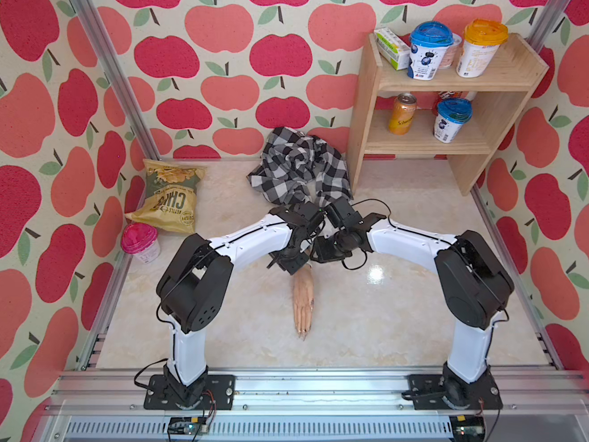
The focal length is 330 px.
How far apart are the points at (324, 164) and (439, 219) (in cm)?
42.3
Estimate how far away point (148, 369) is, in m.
0.729
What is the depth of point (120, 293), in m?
0.920
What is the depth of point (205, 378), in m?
0.680
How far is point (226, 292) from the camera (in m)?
0.527
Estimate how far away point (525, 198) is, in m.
0.963
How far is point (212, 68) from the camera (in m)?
0.994
